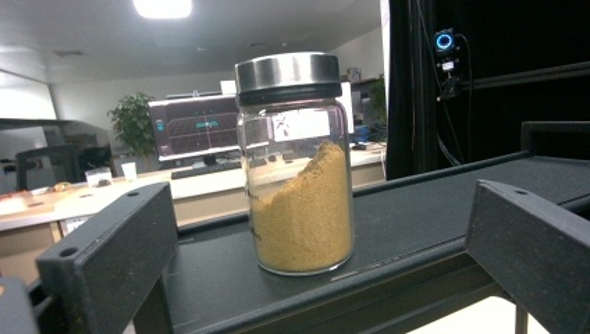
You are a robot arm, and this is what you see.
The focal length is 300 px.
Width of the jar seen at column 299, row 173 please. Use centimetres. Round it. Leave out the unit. 6
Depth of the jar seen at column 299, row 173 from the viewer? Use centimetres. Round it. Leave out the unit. 15
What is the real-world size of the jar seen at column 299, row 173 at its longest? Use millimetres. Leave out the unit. 112
